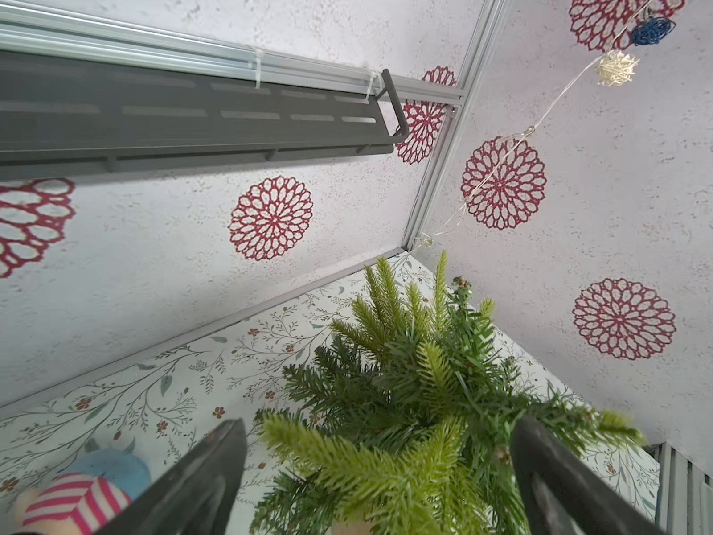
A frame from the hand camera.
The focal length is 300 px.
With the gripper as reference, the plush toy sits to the left.
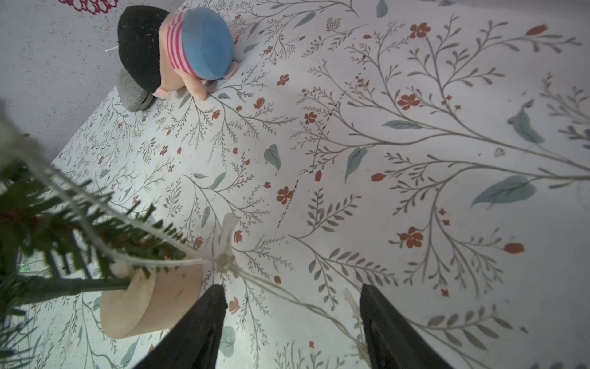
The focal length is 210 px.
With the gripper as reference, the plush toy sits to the left.
